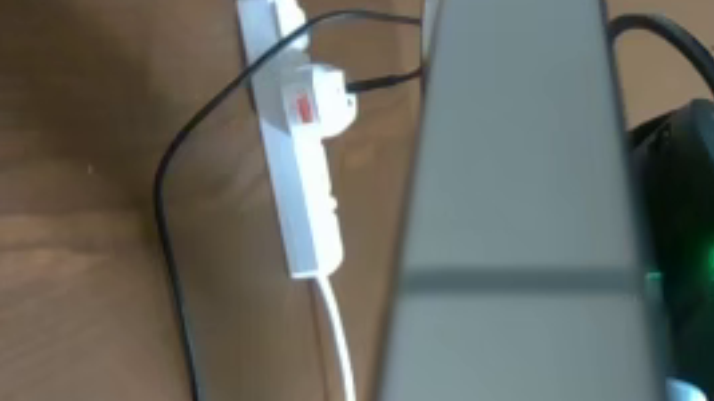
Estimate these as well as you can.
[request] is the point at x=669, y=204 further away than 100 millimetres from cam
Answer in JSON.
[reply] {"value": true}
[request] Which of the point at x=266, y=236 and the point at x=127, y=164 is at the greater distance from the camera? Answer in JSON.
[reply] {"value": "point at x=266, y=236"}
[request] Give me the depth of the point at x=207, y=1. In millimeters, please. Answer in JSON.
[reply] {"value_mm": 595}
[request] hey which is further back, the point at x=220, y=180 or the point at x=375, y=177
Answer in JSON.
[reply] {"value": "point at x=375, y=177"}
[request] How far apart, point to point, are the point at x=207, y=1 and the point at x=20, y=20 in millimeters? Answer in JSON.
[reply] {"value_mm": 187}
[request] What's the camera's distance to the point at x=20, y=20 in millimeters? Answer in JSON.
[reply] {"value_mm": 422}
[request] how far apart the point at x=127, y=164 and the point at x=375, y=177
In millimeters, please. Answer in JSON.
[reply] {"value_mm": 430}
